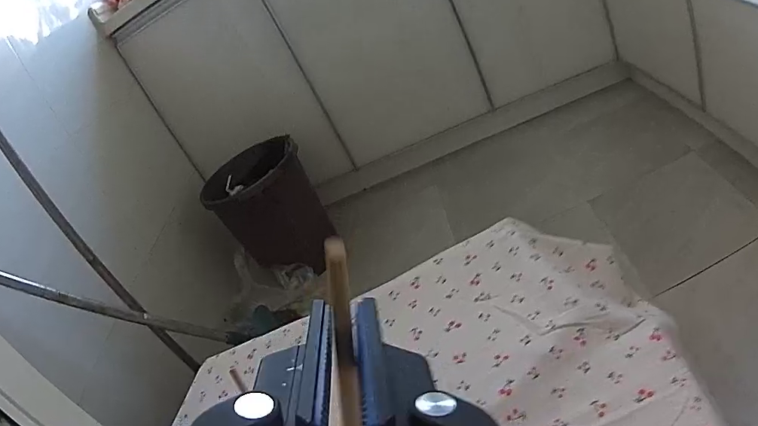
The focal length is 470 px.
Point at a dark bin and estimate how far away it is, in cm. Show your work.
Location: (276, 215)
Edge pixels: (232, 233), (316, 195)
Size in the image = √((316 - 232)² + (233 - 195)²) = 92 px
Actual size ≈ 21.2 cm
Depth = focal length · actual size / size in the image = 470 · 21.2 / 92 = 108.3 cm
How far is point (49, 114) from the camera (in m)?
0.78
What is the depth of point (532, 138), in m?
1.16
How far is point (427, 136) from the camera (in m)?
1.22
